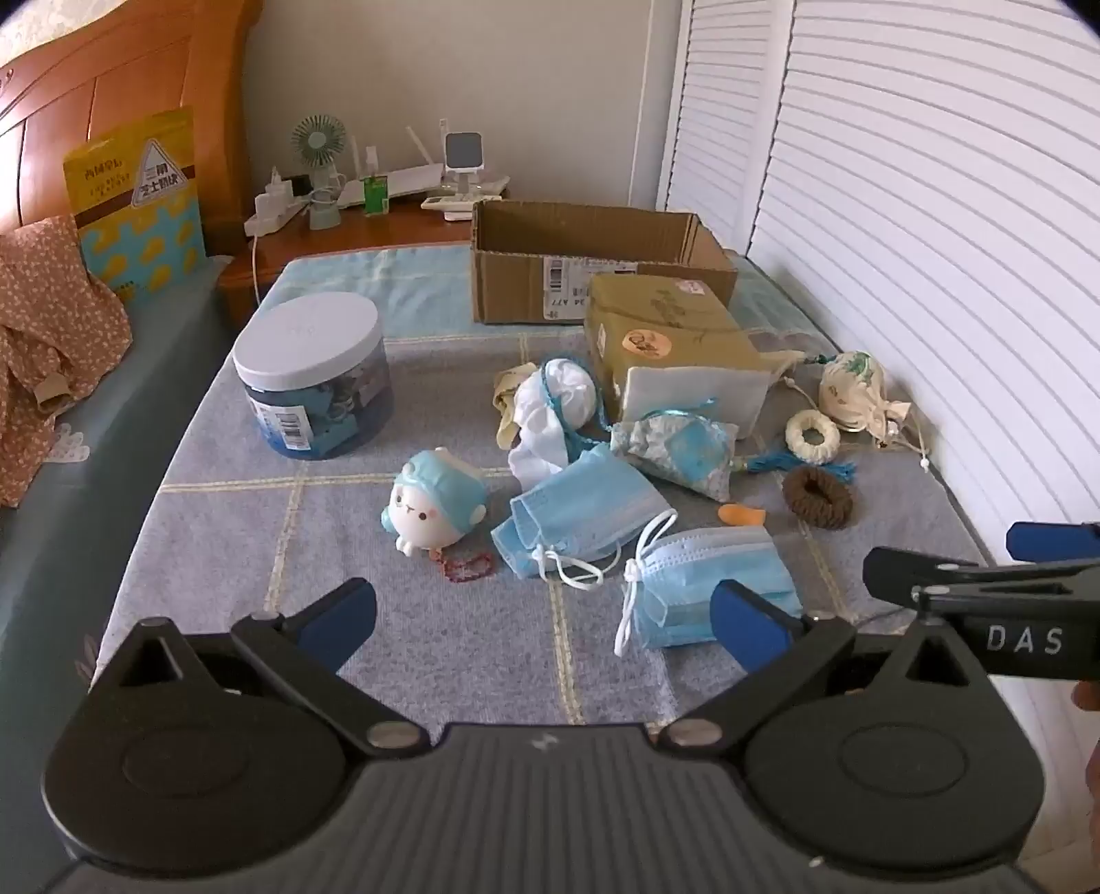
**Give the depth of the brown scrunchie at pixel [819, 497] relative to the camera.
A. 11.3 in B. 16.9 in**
A

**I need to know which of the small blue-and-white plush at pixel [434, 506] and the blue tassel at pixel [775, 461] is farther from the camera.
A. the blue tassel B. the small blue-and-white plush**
A

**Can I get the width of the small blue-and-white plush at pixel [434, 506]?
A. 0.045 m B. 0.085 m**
A

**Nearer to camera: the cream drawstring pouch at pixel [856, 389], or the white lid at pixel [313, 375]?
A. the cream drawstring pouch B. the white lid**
B

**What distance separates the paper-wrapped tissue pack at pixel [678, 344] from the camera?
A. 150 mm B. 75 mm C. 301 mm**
C

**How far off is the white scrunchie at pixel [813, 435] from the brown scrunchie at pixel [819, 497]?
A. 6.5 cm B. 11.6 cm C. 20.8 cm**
A

